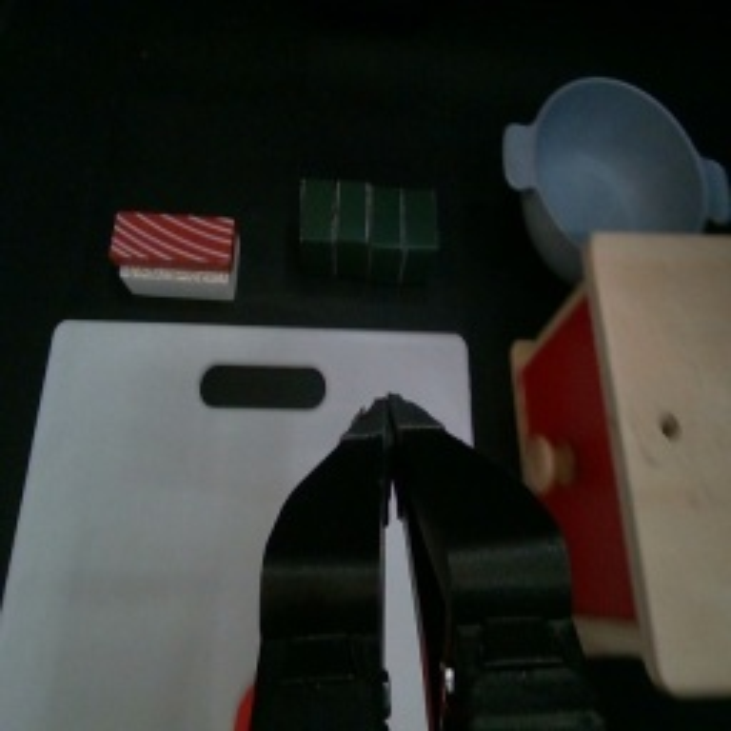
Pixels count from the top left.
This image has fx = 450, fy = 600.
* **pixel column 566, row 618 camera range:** 3 inches
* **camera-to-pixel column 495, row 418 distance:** 12 inches
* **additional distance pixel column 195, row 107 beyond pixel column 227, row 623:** 4 inches
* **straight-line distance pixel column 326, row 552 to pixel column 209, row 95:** 15 inches
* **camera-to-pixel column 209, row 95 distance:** 14 inches
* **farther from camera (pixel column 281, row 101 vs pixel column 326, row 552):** pixel column 281, row 101
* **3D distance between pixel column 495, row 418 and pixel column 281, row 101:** 10 inches
